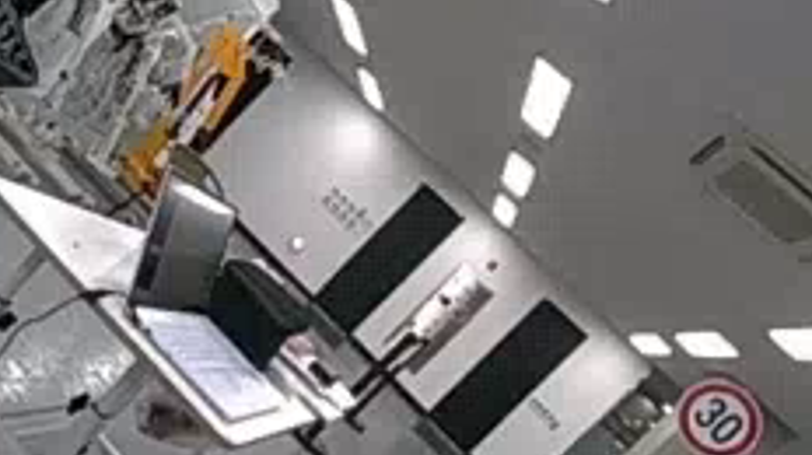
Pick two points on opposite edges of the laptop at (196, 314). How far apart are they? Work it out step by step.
Physical size ≈ 38.4 cm
Opposite edges: (162, 185), (224, 418)
Size in pixels = √((224 − 162)² + (418 − 185)²) = 241 px
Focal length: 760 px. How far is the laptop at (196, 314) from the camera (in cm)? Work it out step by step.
Depth = focal length × physical size / size in pixels = 760 × 38.4 / 241 = 121.1 cm
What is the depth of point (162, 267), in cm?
125.6
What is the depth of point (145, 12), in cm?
440.2
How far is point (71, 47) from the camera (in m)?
5.034
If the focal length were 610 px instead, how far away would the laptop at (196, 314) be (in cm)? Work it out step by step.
Depth = focal length × physical size / size in pixels = 610 × 38.4 / 241 = 97.2 cm
